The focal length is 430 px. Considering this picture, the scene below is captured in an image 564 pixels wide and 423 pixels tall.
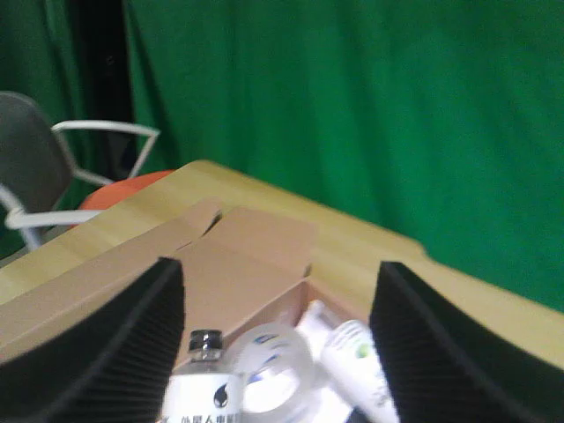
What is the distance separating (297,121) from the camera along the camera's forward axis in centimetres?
107.6

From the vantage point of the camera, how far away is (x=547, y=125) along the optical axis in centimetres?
72.6

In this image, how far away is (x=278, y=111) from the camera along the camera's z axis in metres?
1.106

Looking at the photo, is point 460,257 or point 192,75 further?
point 192,75

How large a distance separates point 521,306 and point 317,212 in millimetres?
338

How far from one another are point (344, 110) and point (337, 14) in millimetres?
200

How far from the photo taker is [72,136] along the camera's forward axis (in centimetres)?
153.4

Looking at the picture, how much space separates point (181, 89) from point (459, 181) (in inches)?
34.30

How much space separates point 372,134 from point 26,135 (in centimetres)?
88.8

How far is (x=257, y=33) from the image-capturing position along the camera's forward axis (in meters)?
1.039

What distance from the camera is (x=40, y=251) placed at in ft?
2.397

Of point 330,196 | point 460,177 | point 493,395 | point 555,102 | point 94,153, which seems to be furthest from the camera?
point 94,153

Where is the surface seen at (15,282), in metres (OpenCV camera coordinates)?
(-0.404, 0.133, 0.667)

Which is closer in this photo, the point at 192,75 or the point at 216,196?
the point at 216,196

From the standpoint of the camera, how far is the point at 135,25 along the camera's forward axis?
4.475 ft

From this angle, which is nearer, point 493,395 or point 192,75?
point 493,395

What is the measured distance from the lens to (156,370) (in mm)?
99

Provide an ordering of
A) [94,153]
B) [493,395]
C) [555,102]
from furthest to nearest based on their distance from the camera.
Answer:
[94,153], [555,102], [493,395]

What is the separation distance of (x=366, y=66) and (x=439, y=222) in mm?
367

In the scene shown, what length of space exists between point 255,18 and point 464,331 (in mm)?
1044

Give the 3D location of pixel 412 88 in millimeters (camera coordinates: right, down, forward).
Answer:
(257, -208, 847)

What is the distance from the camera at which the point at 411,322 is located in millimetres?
95

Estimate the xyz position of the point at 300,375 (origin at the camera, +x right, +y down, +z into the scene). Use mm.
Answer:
(20, 181, 435)
